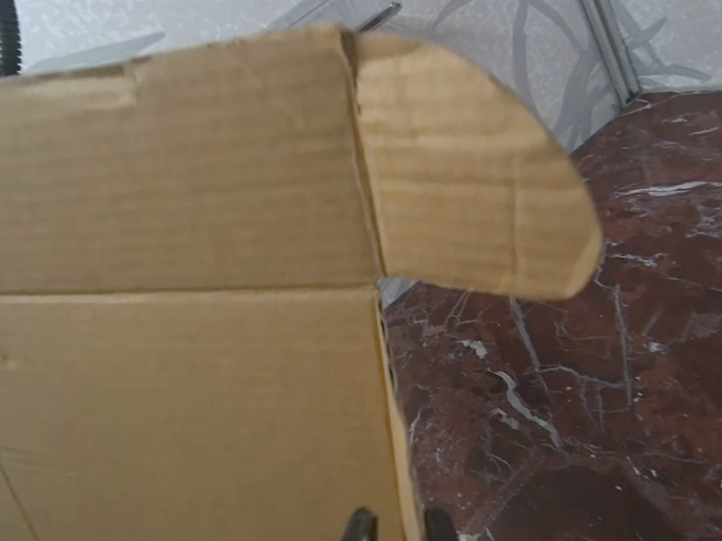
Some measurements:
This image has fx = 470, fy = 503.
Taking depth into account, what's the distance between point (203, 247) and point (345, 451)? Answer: 0.057 meters
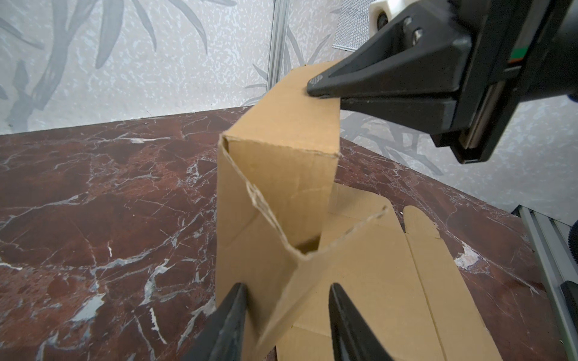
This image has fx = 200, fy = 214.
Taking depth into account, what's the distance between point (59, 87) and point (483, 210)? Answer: 0.820 meters
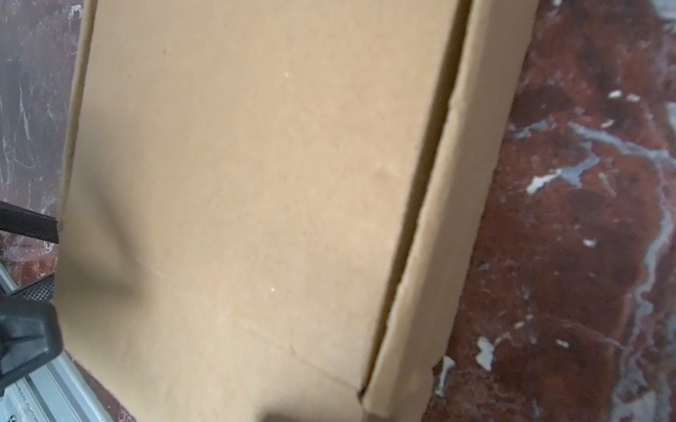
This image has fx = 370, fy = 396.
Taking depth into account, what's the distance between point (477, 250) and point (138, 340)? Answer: 0.115 meters
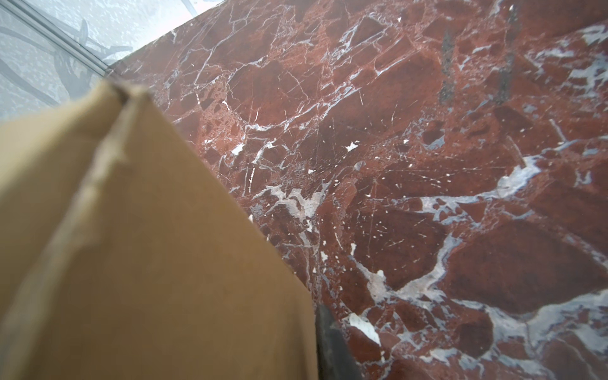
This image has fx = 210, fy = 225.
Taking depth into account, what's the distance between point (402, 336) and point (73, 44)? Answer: 0.972 meters
